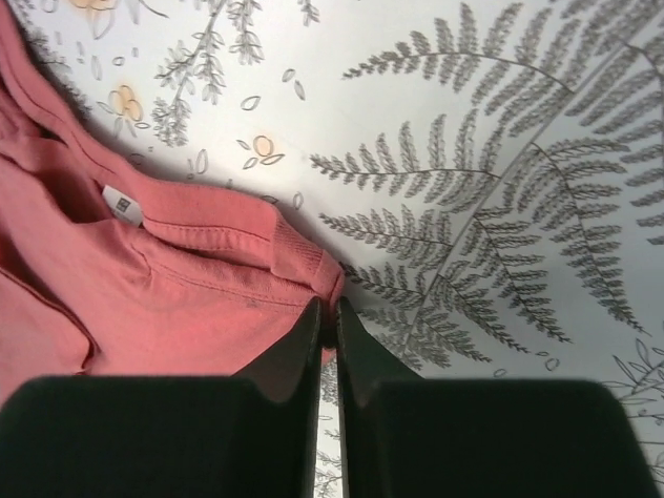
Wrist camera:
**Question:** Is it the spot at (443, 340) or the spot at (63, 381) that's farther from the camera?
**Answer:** The spot at (443, 340).

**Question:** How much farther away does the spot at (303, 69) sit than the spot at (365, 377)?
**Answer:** About 1.6 in.

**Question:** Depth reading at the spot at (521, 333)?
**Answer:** About 4.8 in.

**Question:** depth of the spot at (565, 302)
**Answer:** About 4.4 in.

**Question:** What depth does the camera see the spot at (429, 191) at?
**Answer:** About 4.6 in.

